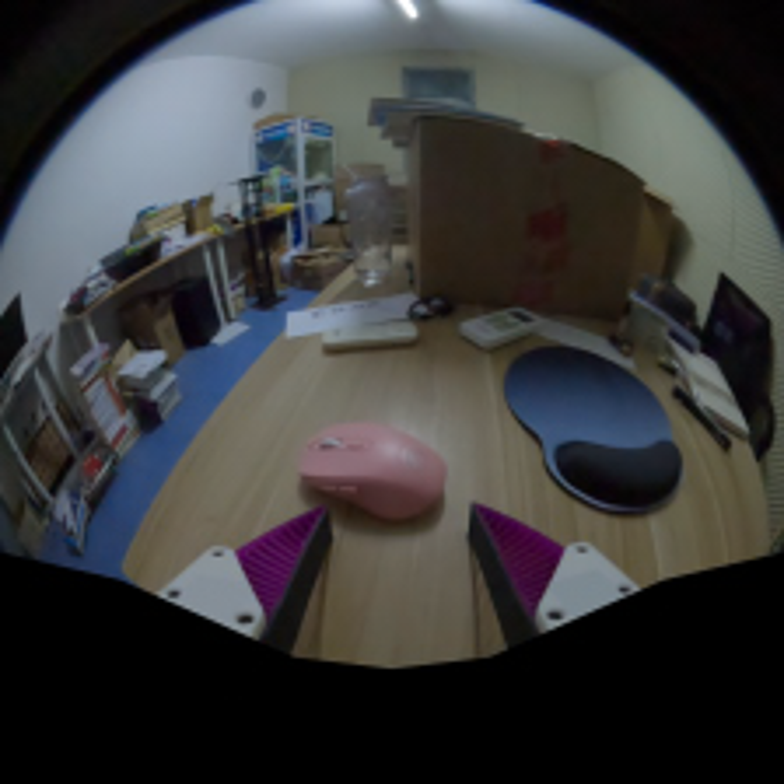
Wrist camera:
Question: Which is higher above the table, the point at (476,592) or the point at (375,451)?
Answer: the point at (375,451)

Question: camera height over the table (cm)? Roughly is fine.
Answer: 20 cm

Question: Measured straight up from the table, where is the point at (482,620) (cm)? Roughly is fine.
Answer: 0 cm

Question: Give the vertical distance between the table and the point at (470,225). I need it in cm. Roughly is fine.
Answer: 13 cm

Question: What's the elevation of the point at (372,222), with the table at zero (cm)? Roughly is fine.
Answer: 12 cm

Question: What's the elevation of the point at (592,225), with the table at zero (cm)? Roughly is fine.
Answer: 17 cm

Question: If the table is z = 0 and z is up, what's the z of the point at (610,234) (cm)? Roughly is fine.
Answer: 17 cm

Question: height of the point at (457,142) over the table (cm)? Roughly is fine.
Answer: 27 cm

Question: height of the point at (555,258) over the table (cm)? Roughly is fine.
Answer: 10 cm

